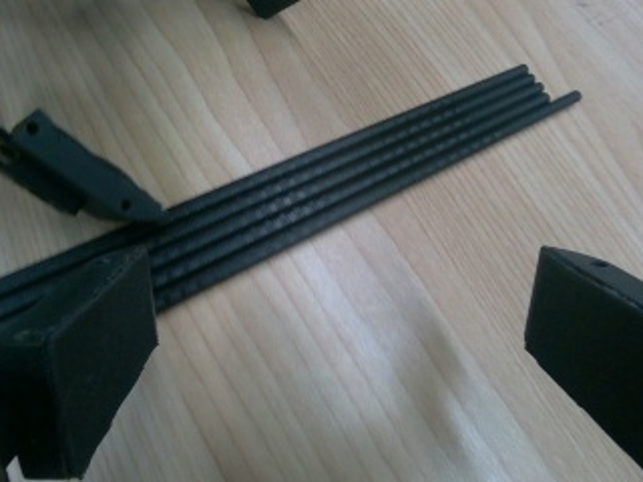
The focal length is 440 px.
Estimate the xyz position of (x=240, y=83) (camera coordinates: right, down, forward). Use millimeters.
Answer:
(-29, -56, 153)

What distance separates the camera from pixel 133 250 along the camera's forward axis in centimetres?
8.4

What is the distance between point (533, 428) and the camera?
12.1 centimetres

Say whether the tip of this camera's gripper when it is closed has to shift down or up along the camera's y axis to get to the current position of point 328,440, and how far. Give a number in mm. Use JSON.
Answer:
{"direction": "down", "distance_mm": 46}

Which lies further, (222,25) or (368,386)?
(222,25)

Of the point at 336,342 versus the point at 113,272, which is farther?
the point at 336,342

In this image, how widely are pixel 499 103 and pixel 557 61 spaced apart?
3.8cm

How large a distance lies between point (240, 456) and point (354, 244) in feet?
0.221

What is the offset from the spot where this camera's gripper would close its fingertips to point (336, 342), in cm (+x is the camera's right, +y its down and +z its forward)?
(0.1, 2.2, 1.1)

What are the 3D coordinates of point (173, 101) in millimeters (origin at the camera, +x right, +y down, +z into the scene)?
(-51, -48, 148)

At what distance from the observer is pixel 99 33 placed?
156 millimetres

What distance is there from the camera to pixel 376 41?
6.56 inches

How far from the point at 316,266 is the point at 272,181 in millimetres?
30

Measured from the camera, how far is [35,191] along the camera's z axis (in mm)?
105

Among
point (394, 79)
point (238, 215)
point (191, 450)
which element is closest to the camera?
point (191, 450)

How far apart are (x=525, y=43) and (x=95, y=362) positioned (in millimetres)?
185

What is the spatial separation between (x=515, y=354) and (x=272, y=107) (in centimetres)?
11.0

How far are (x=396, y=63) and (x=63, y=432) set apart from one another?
154 millimetres

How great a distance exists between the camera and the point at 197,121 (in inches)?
5.73

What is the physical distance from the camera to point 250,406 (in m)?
0.115

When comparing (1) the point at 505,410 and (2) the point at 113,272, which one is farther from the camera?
(1) the point at 505,410

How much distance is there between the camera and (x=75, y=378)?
0.202ft

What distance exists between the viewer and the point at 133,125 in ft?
0.468

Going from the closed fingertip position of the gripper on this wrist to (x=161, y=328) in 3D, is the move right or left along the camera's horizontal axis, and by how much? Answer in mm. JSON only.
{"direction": "left", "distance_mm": 48}

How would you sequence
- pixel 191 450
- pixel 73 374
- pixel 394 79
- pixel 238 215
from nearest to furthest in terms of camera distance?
pixel 73 374, pixel 191 450, pixel 238 215, pixel 394 79

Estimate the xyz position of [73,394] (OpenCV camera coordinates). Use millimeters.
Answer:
(-36, 22, 61)

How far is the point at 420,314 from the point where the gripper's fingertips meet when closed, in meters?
0.034
